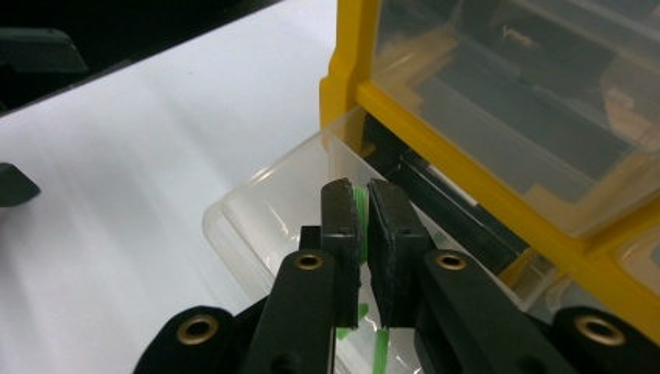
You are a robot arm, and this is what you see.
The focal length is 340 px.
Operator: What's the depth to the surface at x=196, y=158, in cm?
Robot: 30 centimeters, roughly.
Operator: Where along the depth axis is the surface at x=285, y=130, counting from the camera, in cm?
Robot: About 31 centimeters from the camera.
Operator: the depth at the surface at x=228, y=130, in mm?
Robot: The camera is 313 millimeters from the surface at x=228, y=130.
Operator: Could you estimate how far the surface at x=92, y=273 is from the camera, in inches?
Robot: That's 9 inches.
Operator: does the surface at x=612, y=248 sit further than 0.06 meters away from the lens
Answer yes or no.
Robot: yes
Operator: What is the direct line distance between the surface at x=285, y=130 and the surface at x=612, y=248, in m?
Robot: Looks like 0.25 meters.
